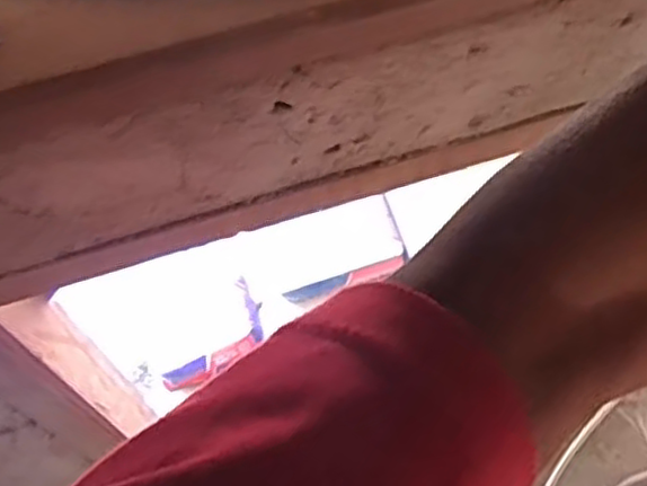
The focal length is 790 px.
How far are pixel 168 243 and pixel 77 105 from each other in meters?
0.200

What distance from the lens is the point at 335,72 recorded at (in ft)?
1.648

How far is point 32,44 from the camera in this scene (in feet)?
1.503

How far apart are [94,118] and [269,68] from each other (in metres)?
0.111

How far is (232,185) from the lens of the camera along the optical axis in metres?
0.594

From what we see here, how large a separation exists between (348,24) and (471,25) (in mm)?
89

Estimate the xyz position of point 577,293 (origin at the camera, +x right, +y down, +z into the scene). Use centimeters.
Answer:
(5.8, 1.1, 18.5)

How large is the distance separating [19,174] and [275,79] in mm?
173

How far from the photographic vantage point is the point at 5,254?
0.584 meters

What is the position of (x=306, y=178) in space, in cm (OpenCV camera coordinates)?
(-1.4, -5.1, 61.7)

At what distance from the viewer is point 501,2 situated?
486mm

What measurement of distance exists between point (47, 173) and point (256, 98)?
14.3 cm

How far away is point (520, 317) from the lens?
0.608 feet

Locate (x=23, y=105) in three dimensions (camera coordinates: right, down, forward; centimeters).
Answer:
(-17.4, -8.0, 45.1)

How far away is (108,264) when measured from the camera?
64.3 cm

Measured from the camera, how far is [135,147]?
1.665 ft

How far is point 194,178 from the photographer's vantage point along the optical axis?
0.568 metres
